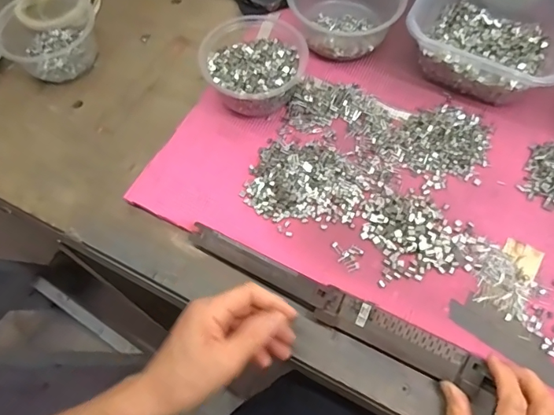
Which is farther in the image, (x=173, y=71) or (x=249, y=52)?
(x=173, y=71)

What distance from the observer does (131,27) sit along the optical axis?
0.594 meters

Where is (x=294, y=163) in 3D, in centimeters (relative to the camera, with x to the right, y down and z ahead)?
(1.9, -4.7, 47.3)

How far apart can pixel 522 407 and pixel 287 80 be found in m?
0.358

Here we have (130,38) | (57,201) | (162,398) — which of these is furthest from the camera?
(130,38)

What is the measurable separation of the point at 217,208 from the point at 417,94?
270 millimetres

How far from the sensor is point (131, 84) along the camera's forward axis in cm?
54.0

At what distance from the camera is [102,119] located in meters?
0.525

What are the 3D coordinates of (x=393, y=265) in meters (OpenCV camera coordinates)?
(0.111, 0.055, 0.431)

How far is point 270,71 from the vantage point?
47.6 cm

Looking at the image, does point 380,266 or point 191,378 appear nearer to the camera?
point 191,378

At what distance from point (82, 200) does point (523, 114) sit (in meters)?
0.496

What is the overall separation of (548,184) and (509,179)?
0.037m

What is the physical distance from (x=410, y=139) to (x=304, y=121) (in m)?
0.118

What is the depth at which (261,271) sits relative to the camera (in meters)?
0.423

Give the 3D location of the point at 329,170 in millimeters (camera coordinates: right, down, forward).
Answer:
(55, -39, 473)

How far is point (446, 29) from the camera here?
21.56 inches

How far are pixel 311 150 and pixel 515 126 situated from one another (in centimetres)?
23.2

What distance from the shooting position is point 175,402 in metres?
0.339

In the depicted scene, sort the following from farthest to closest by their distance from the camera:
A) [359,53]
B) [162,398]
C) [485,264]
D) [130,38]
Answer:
[130,38], [359,53], [485,264], [162,398]

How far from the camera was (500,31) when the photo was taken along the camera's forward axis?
0.545 meters

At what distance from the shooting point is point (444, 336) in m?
0.402
